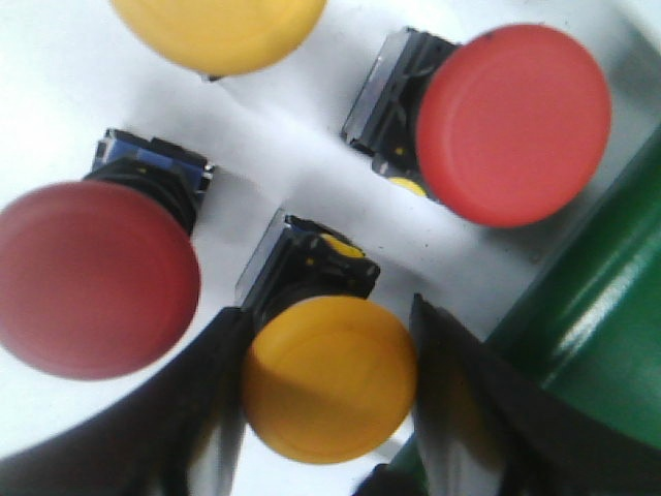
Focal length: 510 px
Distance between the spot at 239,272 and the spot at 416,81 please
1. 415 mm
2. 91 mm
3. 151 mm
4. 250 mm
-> 2
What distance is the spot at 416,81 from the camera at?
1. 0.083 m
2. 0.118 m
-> 2
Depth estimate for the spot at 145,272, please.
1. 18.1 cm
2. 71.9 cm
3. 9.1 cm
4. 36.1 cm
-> 3
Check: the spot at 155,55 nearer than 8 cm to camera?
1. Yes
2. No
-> 2
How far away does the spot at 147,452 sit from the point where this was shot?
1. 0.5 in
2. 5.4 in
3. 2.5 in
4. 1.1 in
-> 3
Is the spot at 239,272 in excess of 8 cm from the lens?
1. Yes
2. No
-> 1
